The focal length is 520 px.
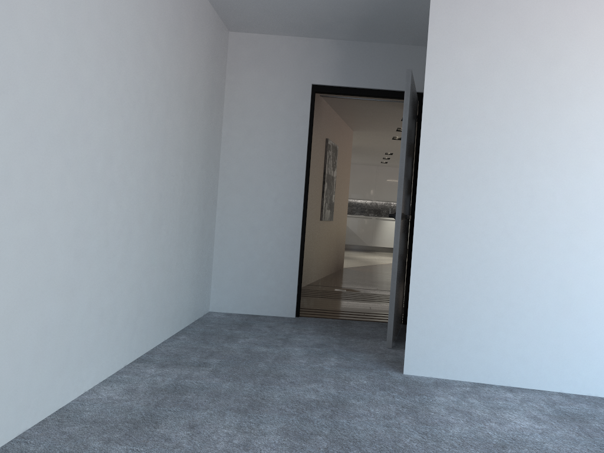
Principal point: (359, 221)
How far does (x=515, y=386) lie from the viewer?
306 cm

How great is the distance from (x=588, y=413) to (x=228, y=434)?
183 centimetres

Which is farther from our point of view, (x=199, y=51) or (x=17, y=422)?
(x=199, y=51)

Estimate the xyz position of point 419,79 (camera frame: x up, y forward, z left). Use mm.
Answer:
(1267, 4631, -542)

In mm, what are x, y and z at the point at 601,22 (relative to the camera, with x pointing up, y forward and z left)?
(1153, 3003, -1404)

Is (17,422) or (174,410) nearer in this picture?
(17,422)

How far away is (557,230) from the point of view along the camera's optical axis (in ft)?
9.95

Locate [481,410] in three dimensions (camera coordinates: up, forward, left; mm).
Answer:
(-960, 2636, -621)

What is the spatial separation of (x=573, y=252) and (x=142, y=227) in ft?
8.25

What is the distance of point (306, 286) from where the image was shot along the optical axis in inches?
262

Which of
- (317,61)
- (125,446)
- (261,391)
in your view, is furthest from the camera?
(317,61)

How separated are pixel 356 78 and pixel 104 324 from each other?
9.75 ft

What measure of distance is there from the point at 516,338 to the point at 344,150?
6077 millimetres

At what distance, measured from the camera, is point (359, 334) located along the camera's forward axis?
4165mm

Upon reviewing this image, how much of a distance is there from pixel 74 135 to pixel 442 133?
1.96 metres

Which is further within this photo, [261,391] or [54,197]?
[261,391]

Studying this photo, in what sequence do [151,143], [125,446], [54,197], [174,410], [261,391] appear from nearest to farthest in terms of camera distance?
[125,446] → [54,197] → [174,410] → [261,391] → [151,143]

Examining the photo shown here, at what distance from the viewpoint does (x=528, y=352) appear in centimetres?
305

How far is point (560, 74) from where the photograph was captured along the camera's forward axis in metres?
3.03

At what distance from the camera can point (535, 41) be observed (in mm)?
3056

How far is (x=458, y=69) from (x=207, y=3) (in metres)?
2.06

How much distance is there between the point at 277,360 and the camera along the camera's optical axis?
3250mm

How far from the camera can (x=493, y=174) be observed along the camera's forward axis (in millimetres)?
3086
